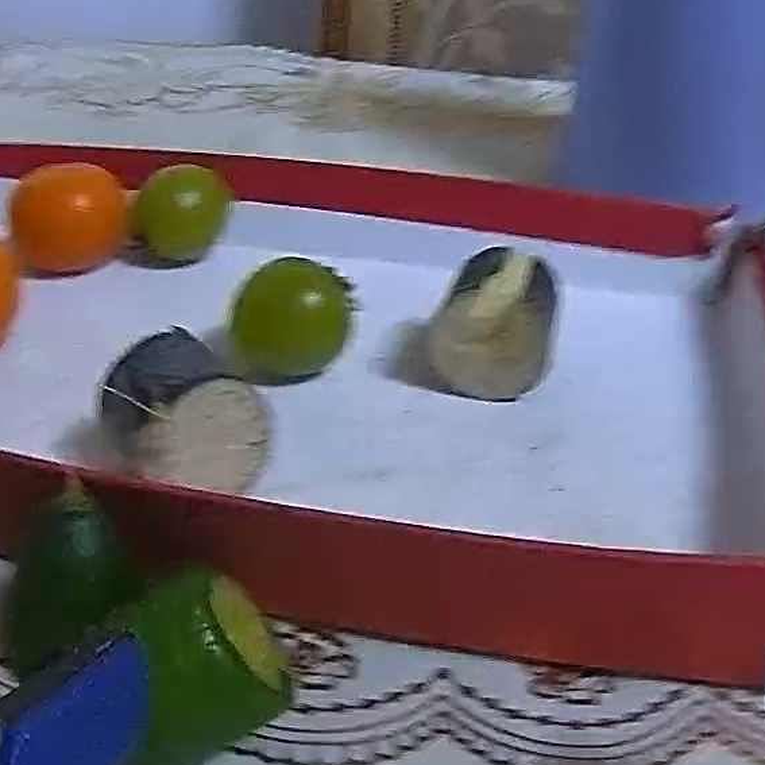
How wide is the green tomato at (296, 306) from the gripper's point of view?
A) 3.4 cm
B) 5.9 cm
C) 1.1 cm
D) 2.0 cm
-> A)
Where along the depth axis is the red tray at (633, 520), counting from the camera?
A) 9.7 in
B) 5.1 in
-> A)
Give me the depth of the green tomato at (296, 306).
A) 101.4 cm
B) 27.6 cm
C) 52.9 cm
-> B)
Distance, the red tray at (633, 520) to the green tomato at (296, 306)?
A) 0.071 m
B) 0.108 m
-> B)
